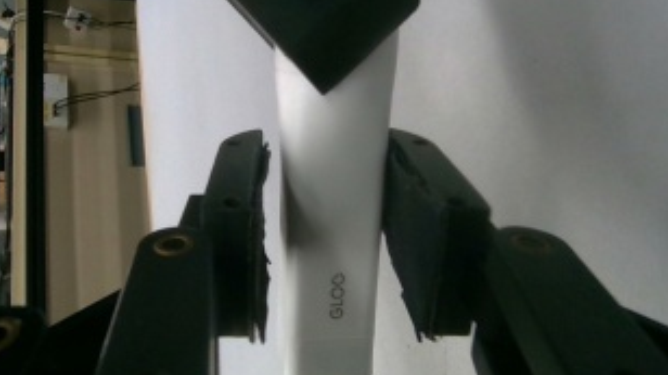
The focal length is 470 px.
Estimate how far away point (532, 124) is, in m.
0.124
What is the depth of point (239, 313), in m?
0.076
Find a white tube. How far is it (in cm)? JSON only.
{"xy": [335, 122], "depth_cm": 8.3}
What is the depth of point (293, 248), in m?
0.091
